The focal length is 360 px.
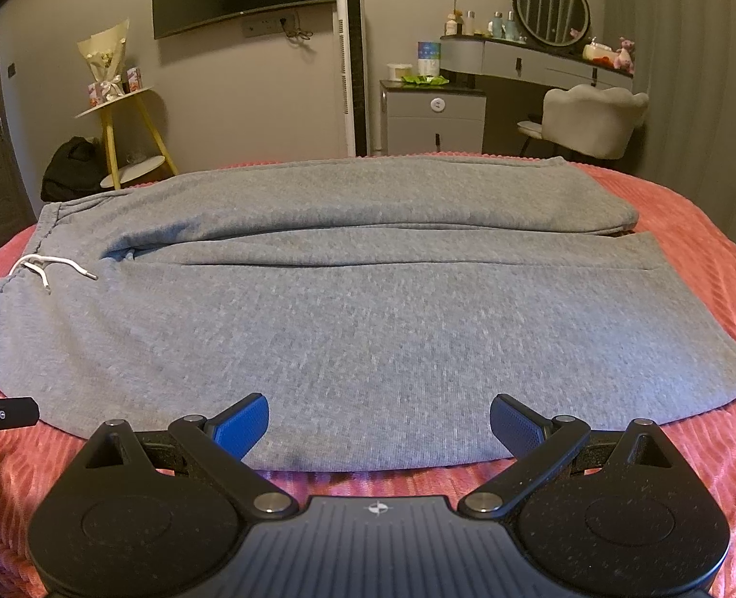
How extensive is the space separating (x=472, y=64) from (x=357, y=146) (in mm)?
615

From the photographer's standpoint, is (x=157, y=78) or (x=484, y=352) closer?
(x=484, y=352)

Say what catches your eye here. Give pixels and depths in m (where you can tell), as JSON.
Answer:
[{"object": "yellow-legged side table", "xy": [112, 152], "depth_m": 1.317}, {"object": "grey cabinet", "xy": [434, 117], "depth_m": 1.229}, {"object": "drawstring", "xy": [68, 262]}, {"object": "pale chair", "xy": [590, 117], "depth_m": 0.960}, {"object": "bedspread", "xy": [686, 444]}, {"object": "round mirror", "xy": [552, 17]}]

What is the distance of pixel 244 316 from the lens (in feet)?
0.871

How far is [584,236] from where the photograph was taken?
37.7 cm

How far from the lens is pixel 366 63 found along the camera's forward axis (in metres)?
1.359

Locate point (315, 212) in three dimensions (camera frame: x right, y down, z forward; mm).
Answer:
(-56, -93, 373)

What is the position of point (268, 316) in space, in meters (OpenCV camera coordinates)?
(-0.076, 0.013, 0.268)

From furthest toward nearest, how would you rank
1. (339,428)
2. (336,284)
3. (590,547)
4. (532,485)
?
1. (336,284)
2. (339,428)
3. (532,485)
4. (590,547)

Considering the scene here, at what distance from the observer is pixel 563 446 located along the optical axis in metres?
0.072

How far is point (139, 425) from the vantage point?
0.204 meters

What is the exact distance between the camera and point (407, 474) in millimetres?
192

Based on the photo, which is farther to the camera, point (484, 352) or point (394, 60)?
point (394, 60)

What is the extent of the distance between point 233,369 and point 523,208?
0.362m

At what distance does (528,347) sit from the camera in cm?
24.5

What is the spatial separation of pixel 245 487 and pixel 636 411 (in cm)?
25.5

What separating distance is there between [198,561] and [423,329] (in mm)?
235

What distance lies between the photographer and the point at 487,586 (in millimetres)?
36
